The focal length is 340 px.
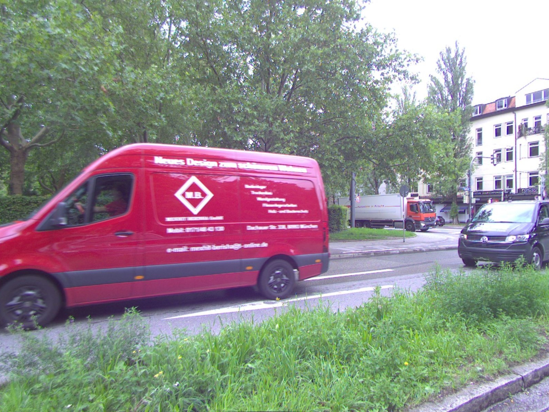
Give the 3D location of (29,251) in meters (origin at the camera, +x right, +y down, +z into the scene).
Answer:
(-3.25, 0.58, 4.42)

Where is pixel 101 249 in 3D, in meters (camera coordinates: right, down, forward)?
(-2.40, 0.57, 4.64)

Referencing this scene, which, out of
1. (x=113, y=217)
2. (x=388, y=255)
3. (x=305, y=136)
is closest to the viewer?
(x=113, y=217)

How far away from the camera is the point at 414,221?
32419mm

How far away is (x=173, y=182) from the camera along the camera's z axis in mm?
5274

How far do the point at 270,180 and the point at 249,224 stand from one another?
90 centimetres

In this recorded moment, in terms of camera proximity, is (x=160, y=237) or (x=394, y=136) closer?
(x=160, y=237)

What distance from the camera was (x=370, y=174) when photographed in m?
71.2

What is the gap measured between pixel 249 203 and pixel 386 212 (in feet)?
103

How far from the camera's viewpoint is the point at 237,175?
575 cm

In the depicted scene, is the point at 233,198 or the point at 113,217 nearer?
the point at 113,217

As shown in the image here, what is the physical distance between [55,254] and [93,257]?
44 centimetres

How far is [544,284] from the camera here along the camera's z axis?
524cm

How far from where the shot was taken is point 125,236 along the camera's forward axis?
476cm

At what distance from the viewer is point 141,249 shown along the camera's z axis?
4.92m

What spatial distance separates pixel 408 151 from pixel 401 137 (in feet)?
2.37

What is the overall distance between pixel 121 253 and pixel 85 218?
665mm

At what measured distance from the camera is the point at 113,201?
4.71m

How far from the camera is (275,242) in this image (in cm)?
592

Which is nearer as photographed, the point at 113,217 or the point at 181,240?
the point at 113,217

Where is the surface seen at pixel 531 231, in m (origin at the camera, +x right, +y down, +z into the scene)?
(7.08, 0.67, 9.42)

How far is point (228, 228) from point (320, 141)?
11984 millimetres

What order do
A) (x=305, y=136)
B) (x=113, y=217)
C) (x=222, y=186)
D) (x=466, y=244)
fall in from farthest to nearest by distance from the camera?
(x=305, y=136) → (x=466, y=244) → (x=222, y=186) → (x=113, y=217)
